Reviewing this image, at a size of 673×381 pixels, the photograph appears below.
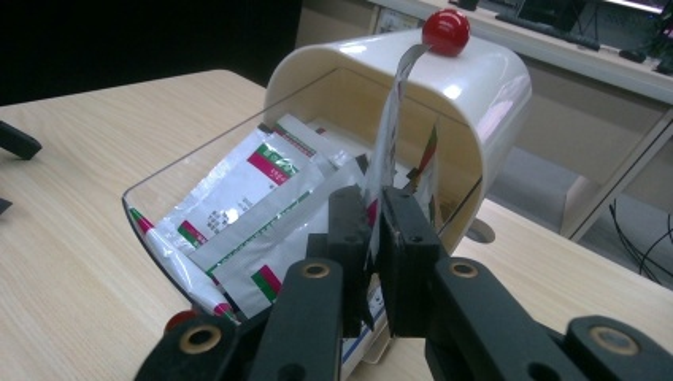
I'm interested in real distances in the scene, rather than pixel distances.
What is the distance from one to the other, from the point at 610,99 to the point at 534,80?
0.245 m

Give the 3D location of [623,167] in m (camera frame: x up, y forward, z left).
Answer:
(0.080, 1.210, -1.014)

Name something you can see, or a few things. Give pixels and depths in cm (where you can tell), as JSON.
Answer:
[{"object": "red knob", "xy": [445, 32], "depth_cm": 18.4}, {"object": "thin packet", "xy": [389, 134]}]

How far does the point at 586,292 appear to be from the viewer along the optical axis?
1.228 ft

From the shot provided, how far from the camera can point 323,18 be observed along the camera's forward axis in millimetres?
1542

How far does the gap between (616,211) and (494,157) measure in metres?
1.964

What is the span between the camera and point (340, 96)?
0.789ft

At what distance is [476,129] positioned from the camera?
0.141 meters

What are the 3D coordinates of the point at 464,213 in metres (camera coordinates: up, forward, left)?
(-0.011, 0.156, -0.058)

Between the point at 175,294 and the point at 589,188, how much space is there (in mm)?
1645

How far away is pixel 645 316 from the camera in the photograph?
36.4 cm

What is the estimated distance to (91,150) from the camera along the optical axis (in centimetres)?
39.0

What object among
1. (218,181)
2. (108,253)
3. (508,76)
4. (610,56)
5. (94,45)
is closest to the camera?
(218,181)

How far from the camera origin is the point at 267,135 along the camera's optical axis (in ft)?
0.632

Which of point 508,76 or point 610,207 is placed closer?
point 508,76

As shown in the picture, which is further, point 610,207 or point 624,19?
point 624,19

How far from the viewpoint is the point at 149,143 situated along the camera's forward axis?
42.2cm

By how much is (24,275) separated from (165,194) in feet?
0.619
